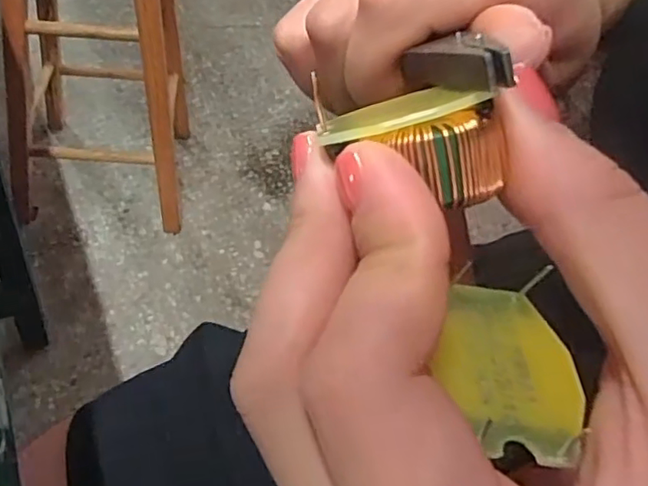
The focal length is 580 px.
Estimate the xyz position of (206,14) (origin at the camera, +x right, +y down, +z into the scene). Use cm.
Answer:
(-33.2, -64.7, 156.9)

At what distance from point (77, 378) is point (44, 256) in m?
0.251

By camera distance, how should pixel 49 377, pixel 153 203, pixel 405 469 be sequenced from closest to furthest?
pixel 405 469, pixel 49 377, pixel 153 203

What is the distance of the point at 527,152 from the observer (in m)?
0.105

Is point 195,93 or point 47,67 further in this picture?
point 195,93

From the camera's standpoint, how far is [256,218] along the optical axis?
1.151 meters

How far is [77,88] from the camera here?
50.44 inches

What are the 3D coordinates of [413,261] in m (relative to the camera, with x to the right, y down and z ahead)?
(0.012, 0.002, 0.089)

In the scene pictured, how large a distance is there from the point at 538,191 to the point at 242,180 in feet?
3.700

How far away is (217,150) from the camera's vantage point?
4.181 ft

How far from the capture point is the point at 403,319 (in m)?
0.085

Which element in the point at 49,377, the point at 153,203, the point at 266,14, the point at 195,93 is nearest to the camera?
the point at 49,377

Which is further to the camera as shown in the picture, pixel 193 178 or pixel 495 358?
pixel 193 178

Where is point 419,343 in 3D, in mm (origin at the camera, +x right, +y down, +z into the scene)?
(12, 13, 84)

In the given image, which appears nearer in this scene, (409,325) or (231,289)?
(409,325)

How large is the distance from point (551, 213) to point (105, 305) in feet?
3.083

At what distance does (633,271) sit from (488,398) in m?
0.029

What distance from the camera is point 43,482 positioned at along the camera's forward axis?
13.87 inches

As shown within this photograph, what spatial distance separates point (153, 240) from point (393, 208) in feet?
3.330

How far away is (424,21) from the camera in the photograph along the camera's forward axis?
0.130 meters

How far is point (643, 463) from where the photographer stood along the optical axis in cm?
9.0

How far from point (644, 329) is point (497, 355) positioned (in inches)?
0.82

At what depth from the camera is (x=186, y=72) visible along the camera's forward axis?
139.3 centimetres
